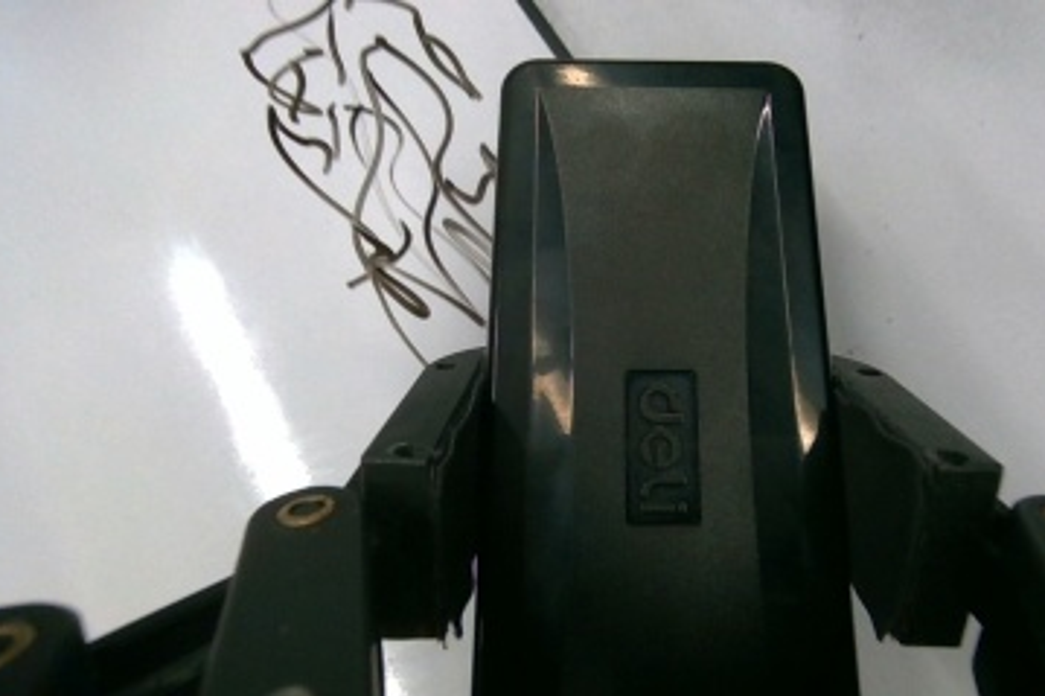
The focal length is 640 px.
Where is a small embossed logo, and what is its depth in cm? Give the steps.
Position in the image: (665, 470)
Edges: (663, 371), (663, 522)
Apparent span = 522 - 371 = 151 px
Physical span: about 1.8 cm
Depth = focal length * physical span / apparent span = 640 * 1.8 / 151 = 7.6 cm
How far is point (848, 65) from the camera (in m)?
0.149
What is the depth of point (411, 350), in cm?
12.8
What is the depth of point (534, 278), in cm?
8.1
